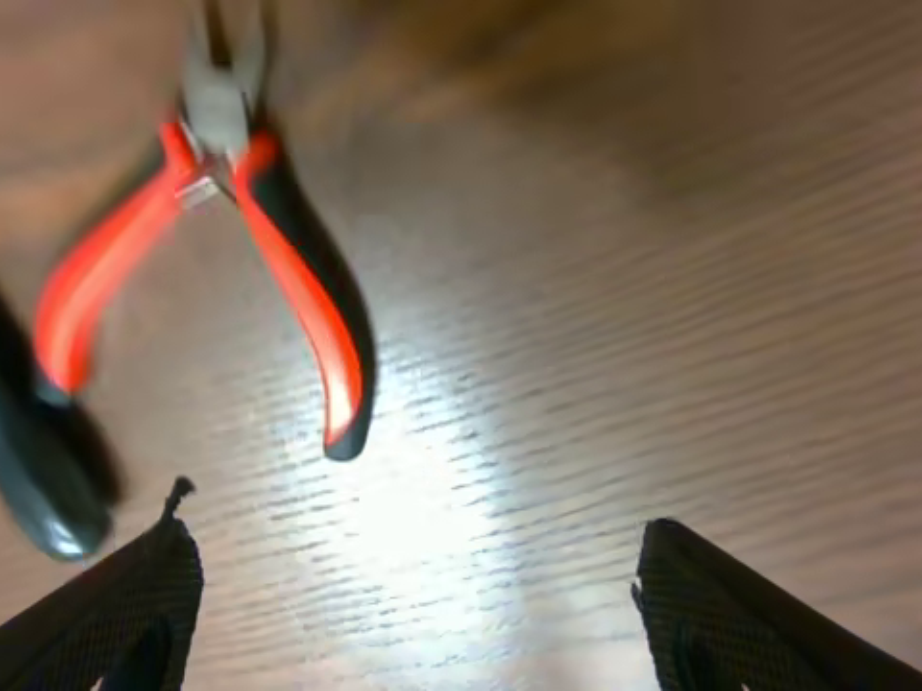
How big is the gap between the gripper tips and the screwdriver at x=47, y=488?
That's about 0.119 metres.

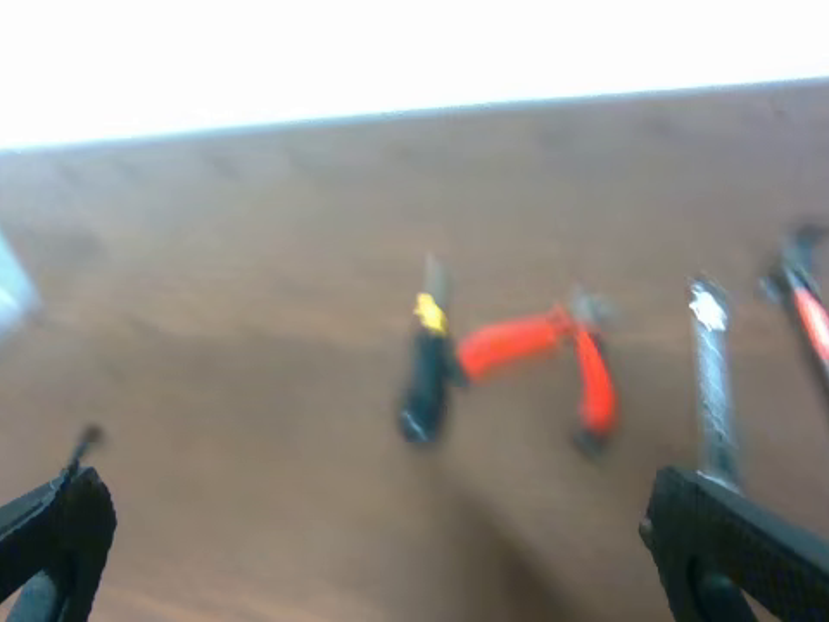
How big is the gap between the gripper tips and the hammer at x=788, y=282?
That's about 0.342 metres.

